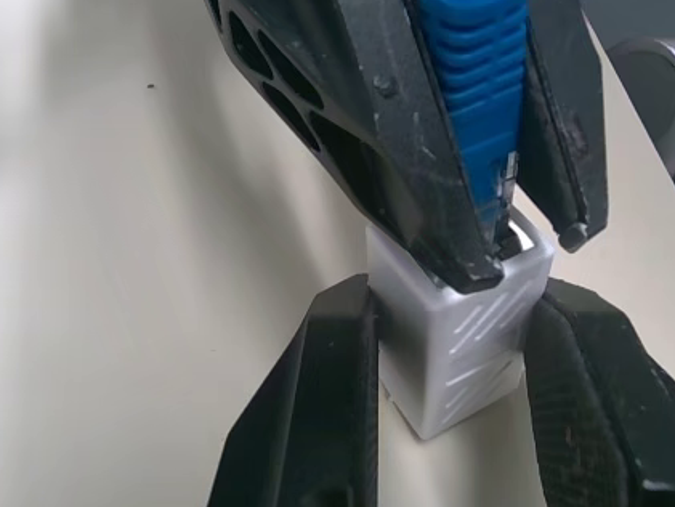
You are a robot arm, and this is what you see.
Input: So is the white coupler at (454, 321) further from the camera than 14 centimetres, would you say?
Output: no
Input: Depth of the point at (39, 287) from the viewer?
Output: 12.0 centimetres
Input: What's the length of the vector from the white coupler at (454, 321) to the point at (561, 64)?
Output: 3.3 centimetres
